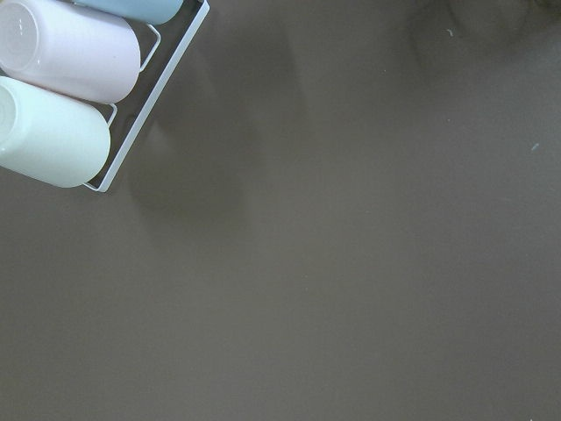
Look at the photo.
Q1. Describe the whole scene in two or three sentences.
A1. A plain, dark grey-brown surface fills most of the view and is largely empty, with a few small light specks on it. In the upper left corner, pale pastel cups lie on a rack with a white frame.

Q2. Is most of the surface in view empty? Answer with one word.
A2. Yes

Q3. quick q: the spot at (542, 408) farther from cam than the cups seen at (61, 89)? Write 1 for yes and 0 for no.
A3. 1

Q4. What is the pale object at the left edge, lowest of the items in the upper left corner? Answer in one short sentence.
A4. It is a whitish cup lying on a rack.

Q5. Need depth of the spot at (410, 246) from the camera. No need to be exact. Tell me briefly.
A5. The scene depth at the spot at (410, 246) is 38 cm.

